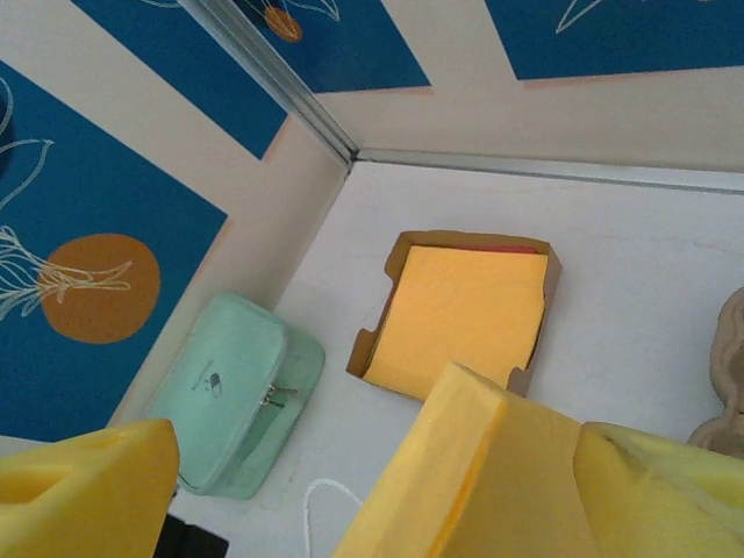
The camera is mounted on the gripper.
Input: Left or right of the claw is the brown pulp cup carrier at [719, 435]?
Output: right
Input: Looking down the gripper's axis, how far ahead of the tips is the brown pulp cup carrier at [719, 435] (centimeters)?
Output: 18.1
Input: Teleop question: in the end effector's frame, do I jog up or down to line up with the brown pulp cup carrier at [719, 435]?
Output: down
